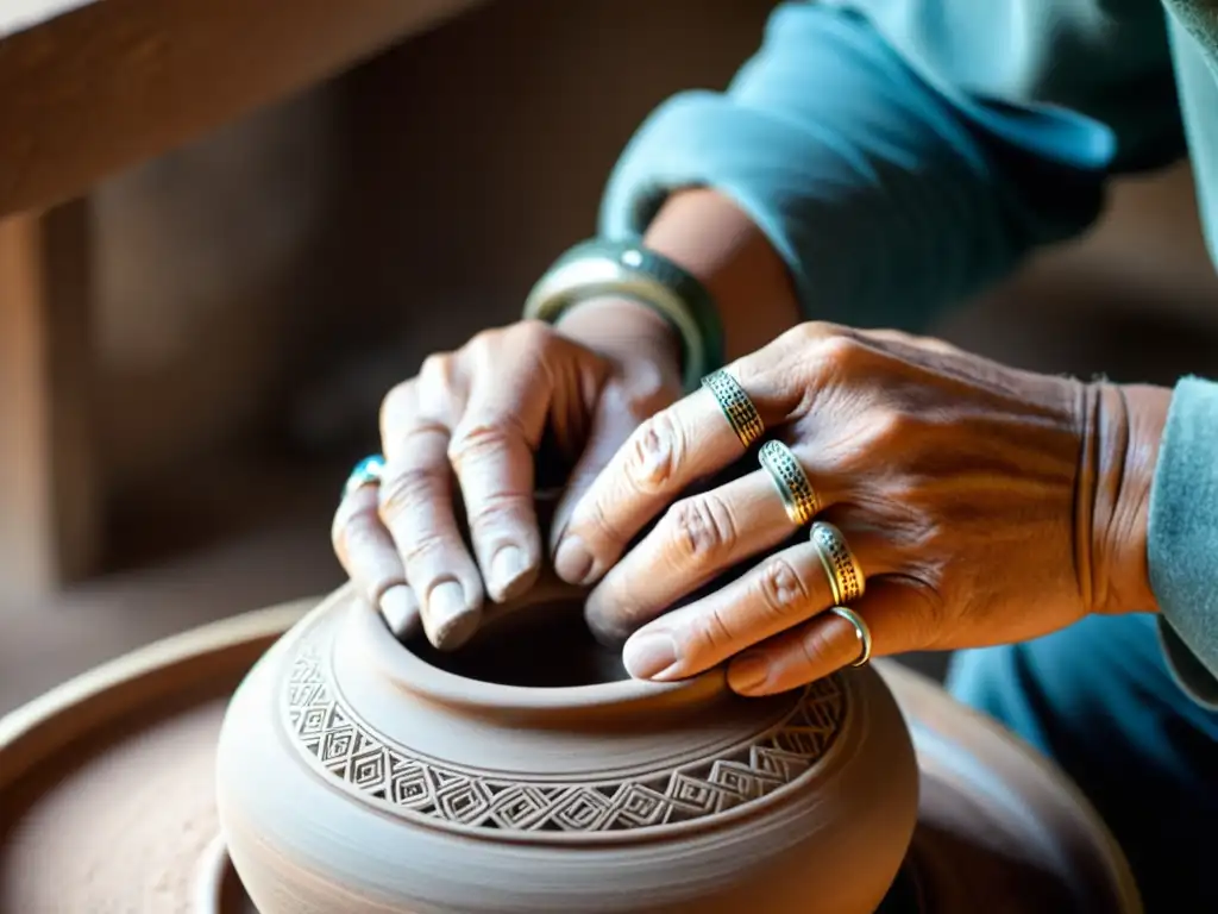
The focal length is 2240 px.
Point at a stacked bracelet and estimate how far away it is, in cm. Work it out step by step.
Location: (635, 287)
Edges: (554, 262), (722, 333)
Size in the image = sqrt((722 - 554)^2 + (333 - 262)^2) = 182 px
Physical size ≈ 5.8 cm
Distance = focal length * physical size / size in the image = 2240 * 5.8 / 182 = 71.4 cm
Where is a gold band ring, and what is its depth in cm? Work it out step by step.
Location: (839, 563)
Edges: (818, 520), (854, 600)
Size in the image = sqrt((854 - 818)^2 + (600 - 520)^2) = 88 px
Physical size ≈ 2.2 cm
Distance = focal length * physical size / size in the image = 2240 * 2.2 / 88 = 56.0 cm
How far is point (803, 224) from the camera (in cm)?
74.7
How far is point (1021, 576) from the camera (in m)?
0.596
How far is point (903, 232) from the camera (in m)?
0.779
